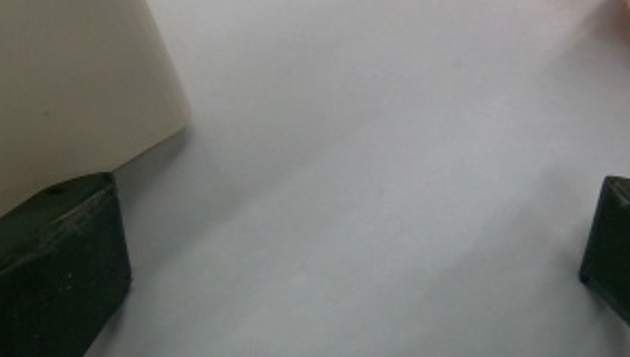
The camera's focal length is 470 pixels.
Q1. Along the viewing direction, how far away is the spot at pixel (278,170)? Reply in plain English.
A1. Looking through the camera, the spot at pixel (278,170) is about 9.3cm away.

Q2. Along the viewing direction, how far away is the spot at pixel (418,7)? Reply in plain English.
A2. Looking through the camera, the spot at pixel (418,7) is about 11.2cm away.

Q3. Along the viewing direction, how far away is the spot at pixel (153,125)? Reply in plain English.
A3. Looking through the camera, the spot at pixel (153,125) is about 8.9cm away.

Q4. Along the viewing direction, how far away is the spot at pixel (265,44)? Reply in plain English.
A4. Looking through the camera, the spot at pixel (265,44) is about 10.7cm away.

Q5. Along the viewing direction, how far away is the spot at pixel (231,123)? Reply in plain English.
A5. Looking through the camera, the spot at pixel (231,123) is about 9.8cm away.

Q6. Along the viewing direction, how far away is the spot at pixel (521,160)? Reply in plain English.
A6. Looking through the camera, the spot at pixel (521,160) is about 9.5cm away.

